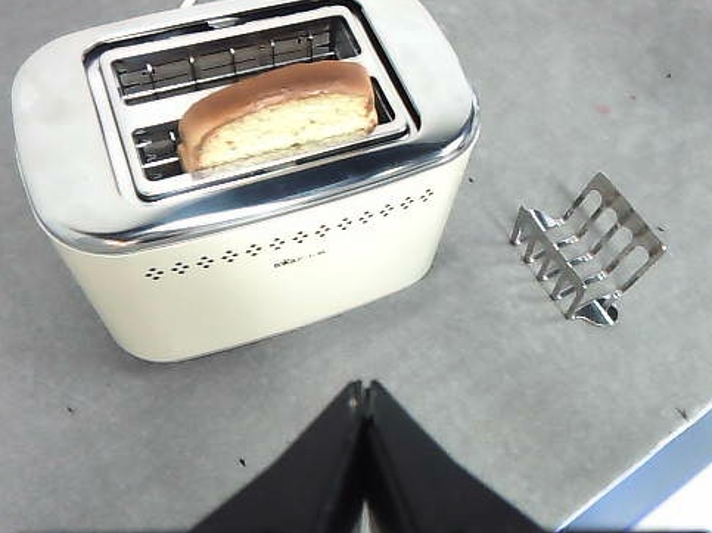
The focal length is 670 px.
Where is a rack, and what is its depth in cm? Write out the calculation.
Location: (590, 248)
Edge pixels: (546, 286), (628, 202)
Size in the image = √((628 − 546)² + (286 − 202)²) = 117 px
Physical size ≈ 8.9 cm
Distance = focal length × physical size / size in the image = 670 × 8.9 / 117 = 51.0 cm
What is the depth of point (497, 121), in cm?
61.3
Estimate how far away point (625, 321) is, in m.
0.526
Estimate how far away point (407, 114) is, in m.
0.378
